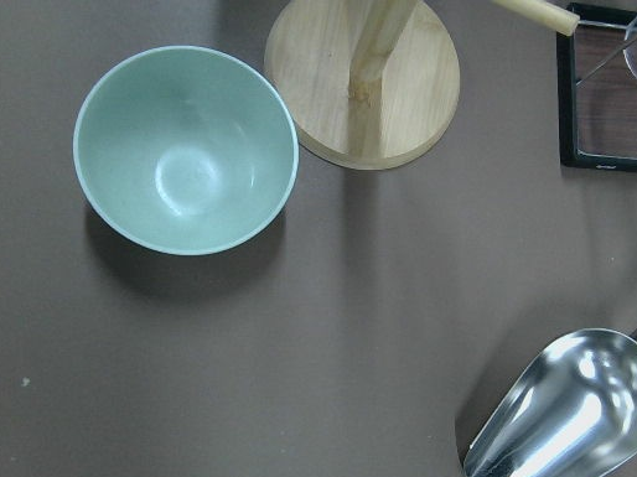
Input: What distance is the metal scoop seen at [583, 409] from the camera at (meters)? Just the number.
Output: 0.412
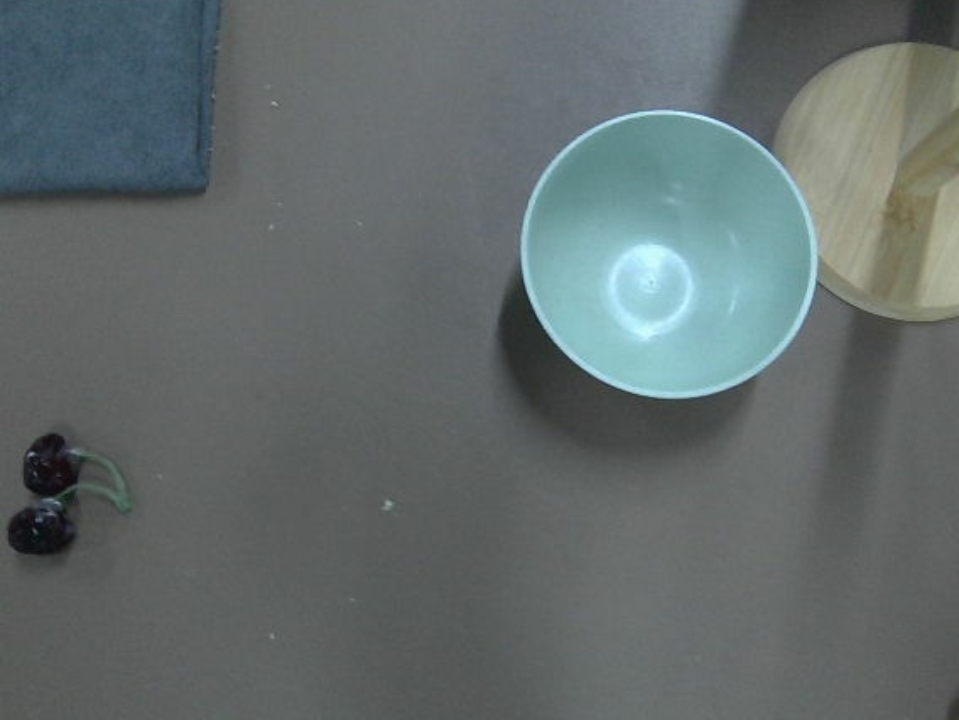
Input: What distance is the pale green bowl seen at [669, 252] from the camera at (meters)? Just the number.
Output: 0.400
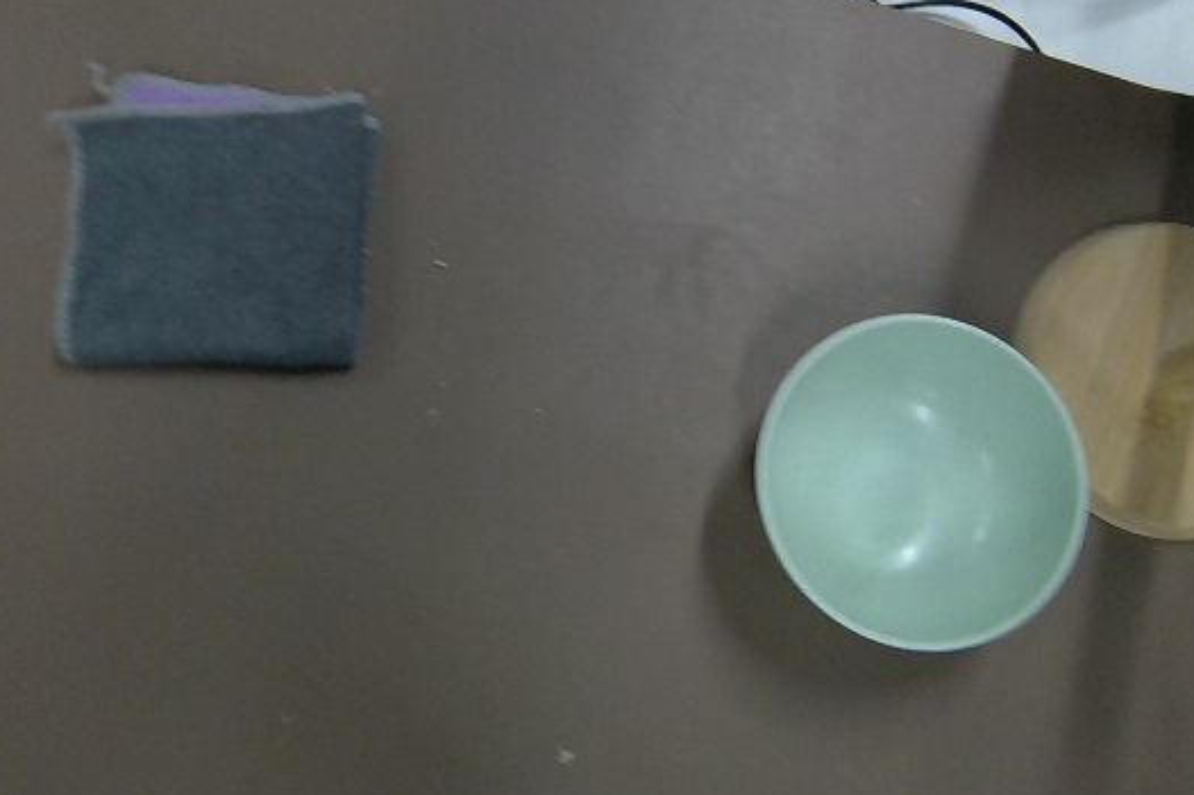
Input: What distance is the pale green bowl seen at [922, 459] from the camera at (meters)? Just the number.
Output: 0.463
